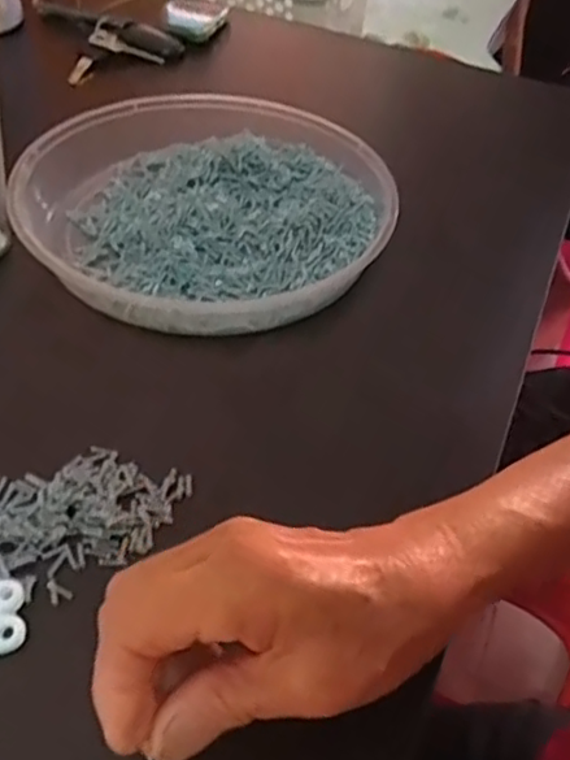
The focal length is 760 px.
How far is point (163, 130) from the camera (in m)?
0.465
